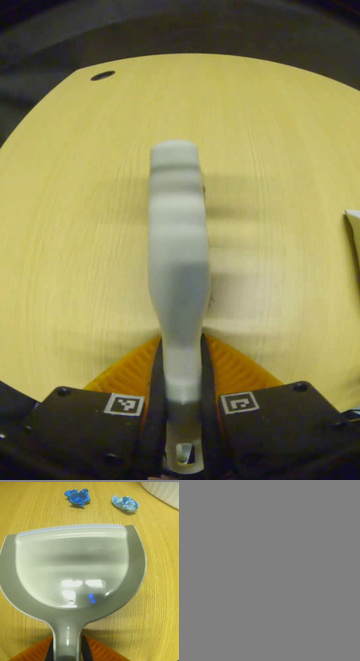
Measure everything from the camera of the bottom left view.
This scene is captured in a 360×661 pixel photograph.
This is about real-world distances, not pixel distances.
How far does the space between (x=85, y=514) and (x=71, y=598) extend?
183mm

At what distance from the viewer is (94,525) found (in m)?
0.181

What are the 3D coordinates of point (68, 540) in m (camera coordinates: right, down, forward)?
(-0.028, -0.052, 0.177)

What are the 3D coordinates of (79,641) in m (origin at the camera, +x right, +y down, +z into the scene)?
(-0.008, 0.076, 0.107)

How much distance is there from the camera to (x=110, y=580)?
0.168 metres

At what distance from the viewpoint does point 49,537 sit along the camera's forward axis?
0.579 feet

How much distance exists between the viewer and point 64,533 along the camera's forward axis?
177 mm

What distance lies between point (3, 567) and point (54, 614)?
102 millimetres

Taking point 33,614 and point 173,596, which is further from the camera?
point 173,596

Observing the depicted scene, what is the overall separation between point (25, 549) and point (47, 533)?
4.3 centimetres

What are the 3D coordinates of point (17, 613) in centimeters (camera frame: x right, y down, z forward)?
(-11.0, 7.1, 16.2)

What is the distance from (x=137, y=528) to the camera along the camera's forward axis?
220 millimetres

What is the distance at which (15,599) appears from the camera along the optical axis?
132 millimetres

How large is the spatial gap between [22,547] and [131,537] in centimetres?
16.3

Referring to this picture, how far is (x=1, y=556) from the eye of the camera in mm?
148

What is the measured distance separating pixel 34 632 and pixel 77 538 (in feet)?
0.552

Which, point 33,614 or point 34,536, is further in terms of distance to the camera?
point 34,536

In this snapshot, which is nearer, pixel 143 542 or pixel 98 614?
pixel 98 614

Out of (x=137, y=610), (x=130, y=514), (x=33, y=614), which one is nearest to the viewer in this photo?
(x=33, y=614)

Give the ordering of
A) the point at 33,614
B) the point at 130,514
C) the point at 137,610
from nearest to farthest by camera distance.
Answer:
the point at 33,614, the point at 137,610, the point at 130,514

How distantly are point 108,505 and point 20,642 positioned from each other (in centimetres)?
34.0

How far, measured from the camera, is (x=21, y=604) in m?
0.131

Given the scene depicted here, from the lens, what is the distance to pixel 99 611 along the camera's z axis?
0.136 m
